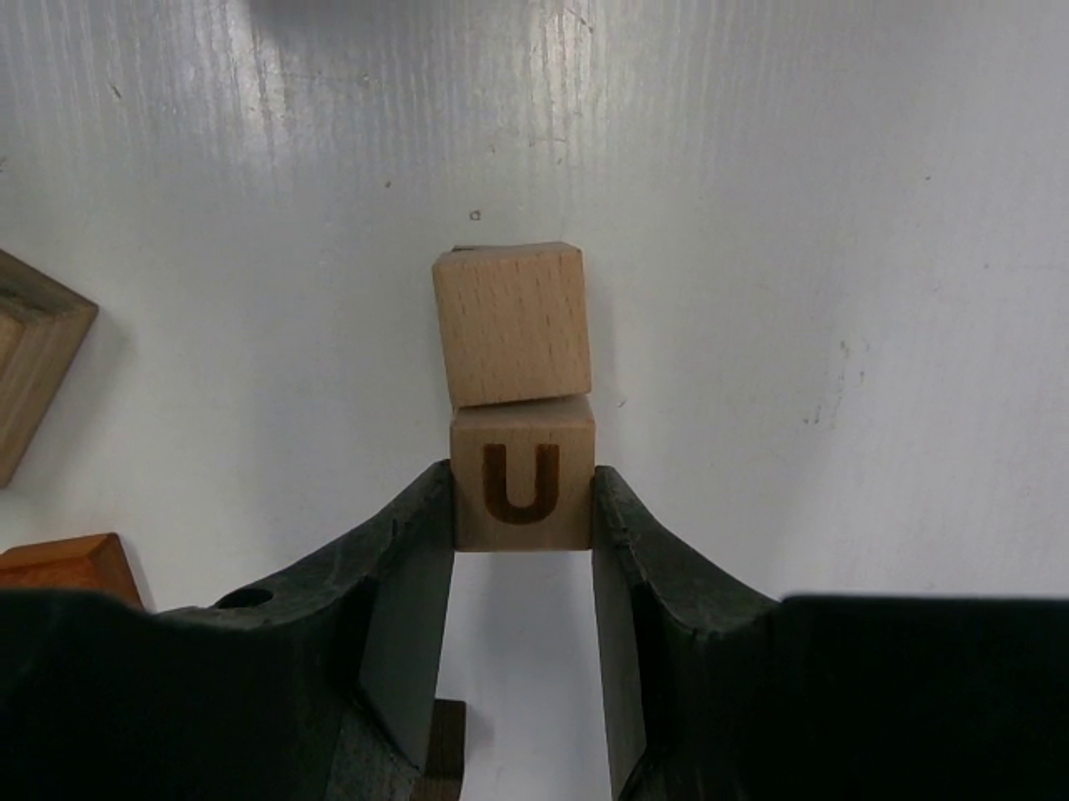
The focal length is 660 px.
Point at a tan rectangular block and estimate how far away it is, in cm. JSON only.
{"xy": [45, 317], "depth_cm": 14.6}
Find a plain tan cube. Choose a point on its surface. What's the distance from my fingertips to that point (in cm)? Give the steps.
Where the fingertips would meet: at (524, 479), depth ≈ 14.9 cm
Plain tan cube: at (510, 301), depth ≈ 13.0 cm
Ahead = object depth - fingertip depth = 13.0 - 14.9 = -1.9 cm
Right of the fingertips ≈ -0.2 cm
Down from the fingertips ≈ -3.7 cm
Distance = √(ahead² + right² + down²) = √((-1.9)² + (-0.2)² + (-3.7)²) = 4.2 cm
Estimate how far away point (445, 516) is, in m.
0.127
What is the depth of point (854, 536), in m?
0.206
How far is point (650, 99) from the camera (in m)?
0.163
